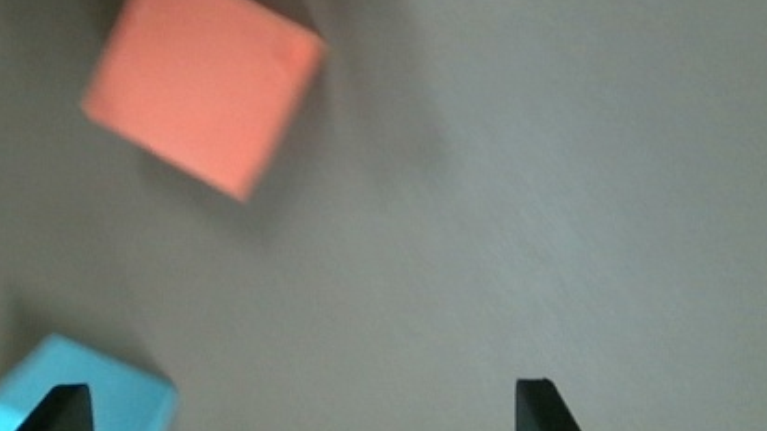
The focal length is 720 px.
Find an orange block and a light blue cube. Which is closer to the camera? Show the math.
Orange block: pixel (203, 78), depth ≈ 24.7 cm
Light blue cube: pixel (132, 400), depth ≈ 30.3 cm
Compare the depths: 24.7 < 30.3
Closer: orange block
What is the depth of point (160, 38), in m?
0.245
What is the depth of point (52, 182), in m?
0.313
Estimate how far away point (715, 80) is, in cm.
29.6
